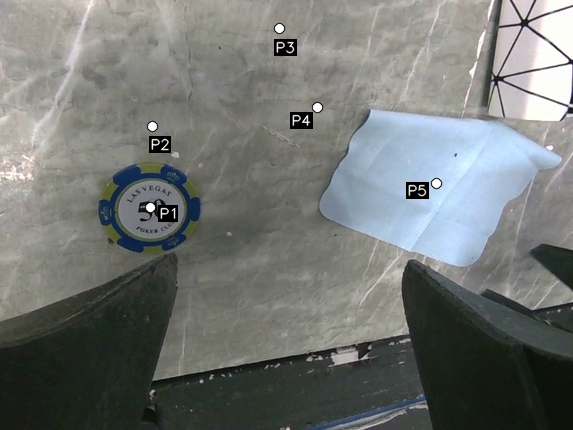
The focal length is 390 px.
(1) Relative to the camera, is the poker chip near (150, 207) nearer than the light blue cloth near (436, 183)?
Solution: yes
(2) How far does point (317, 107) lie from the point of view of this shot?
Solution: 17.6 cm
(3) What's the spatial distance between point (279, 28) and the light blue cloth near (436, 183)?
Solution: 12.3 cm
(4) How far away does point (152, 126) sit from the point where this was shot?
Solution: 15.4 cm
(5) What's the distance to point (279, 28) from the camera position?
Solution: 15.7 cm
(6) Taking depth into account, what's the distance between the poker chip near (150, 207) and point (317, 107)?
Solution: 8.5 cm
